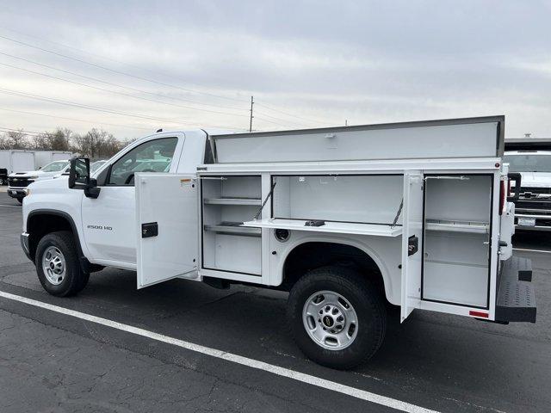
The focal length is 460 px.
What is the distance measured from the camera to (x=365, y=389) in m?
3.65

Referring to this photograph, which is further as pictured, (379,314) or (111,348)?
(111,348)

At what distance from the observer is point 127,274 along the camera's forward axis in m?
7.43

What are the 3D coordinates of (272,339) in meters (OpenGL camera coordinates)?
(-0.03, -1.36, -4.70)

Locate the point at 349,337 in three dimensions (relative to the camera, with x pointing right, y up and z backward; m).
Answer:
(0.63, -1.12, -3.92)

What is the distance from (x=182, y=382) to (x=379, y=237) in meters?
2.00

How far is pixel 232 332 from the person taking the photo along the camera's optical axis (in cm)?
488

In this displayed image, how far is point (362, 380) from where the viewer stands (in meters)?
3.80

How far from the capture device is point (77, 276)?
5.85 m

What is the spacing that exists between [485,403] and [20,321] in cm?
474

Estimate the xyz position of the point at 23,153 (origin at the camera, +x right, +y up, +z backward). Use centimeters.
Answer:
(-1797, 378, -3281)

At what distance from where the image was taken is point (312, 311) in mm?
4082

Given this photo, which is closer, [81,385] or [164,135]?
[81,385]

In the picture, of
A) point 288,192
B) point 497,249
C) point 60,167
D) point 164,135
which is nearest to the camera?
point 497,249

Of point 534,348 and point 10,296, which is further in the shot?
point 10,296

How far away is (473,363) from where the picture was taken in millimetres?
4180

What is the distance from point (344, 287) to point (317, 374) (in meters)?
0.78

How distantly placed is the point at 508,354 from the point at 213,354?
2796 mm

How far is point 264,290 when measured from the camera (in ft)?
21.4

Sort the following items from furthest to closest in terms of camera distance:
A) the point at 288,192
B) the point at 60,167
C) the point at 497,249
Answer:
the point at 60,167 > the point at 288,192 > the point at 497,249

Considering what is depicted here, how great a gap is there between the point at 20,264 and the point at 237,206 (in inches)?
210

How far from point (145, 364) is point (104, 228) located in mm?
1902

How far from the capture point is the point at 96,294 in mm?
6195
